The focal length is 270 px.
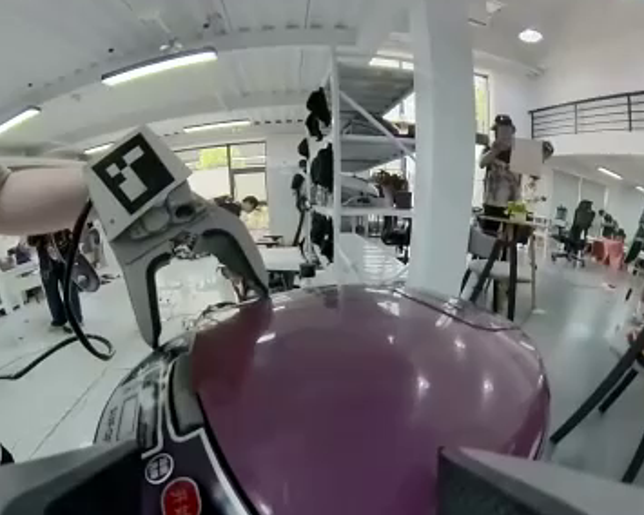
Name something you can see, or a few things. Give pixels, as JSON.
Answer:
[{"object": "lid", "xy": [367, 421]}]

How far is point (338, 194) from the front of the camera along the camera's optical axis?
60.83 inches

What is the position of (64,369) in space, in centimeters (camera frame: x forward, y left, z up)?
(146.0, 202.9, -79.6)

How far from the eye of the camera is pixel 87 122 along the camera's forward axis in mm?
3553

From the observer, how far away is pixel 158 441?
0.104 meters

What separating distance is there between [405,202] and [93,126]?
17.535ft

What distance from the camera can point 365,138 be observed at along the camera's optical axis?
1.558 m

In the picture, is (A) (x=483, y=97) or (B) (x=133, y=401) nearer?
(B) (x=133, y=401)

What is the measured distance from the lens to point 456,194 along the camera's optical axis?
1.380 m

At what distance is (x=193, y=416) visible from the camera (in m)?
0.115

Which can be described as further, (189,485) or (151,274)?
(151,274)

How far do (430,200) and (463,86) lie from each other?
61.9 cm

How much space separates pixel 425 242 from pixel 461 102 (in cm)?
73.8

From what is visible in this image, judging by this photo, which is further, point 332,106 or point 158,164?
point 332,106

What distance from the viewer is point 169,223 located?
0.752ft

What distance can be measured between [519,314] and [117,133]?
6375mm

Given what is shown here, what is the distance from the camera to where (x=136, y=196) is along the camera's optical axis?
19.2cm

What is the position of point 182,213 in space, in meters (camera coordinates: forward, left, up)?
(0.233, 0.126, 0.045)
